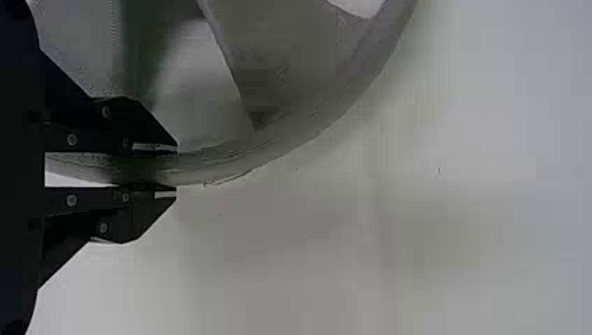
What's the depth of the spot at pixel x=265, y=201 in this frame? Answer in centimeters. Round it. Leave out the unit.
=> 19
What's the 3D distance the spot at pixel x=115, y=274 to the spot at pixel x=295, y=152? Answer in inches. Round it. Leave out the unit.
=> 5
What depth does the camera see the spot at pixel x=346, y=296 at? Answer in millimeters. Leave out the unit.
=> 189
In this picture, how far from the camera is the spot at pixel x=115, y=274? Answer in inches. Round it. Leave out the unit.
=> 7
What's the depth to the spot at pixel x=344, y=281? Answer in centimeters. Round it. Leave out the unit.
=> 19
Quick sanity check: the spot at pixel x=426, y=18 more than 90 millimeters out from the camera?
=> yes
